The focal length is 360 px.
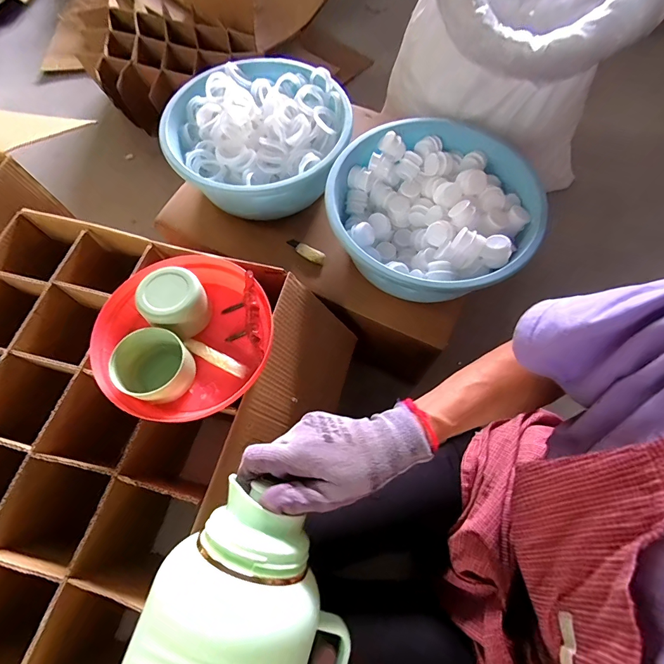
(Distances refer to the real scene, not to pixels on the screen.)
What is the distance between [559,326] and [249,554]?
290 millimetres

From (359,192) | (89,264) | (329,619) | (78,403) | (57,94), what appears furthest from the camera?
(57,94)

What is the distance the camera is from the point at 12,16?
173.4cm

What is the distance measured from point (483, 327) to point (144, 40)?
4.891ft

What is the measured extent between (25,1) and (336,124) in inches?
84.98

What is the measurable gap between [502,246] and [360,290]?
26.5cm

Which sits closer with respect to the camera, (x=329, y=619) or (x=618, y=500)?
(x=618, y=500)

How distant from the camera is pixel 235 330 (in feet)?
1.732

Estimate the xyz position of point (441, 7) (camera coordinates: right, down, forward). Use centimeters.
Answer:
(24.9, -73.5, 81.5)

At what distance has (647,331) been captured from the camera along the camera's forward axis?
0.230 metres

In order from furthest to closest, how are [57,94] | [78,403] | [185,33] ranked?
[57,94] → [185,33] → [78,403]

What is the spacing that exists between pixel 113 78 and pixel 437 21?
1.069 meters

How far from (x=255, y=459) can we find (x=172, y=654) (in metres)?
0.121

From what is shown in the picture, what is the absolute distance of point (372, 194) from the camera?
732 millimetres

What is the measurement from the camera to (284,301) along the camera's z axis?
56.2 centimetres

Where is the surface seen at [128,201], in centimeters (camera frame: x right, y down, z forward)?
(-74.9, -47.9, 132.1)

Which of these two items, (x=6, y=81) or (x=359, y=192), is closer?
(x=359, y=192)

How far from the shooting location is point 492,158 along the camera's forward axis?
0.758m

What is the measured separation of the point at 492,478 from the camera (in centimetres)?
44.8

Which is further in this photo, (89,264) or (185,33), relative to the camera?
(185,33)

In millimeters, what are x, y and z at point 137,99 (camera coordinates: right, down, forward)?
(-642, -768, 1189)

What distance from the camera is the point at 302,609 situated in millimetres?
249

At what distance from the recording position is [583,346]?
28.6 centimetres
